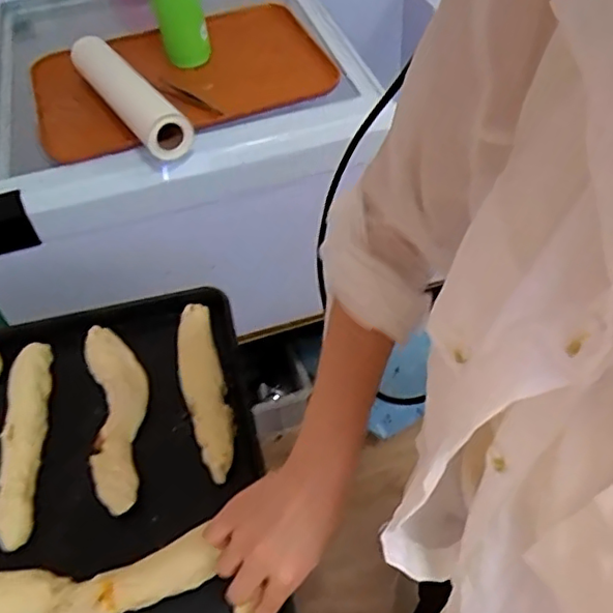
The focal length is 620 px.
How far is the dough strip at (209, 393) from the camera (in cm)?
66.1
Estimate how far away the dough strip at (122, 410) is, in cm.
64.8
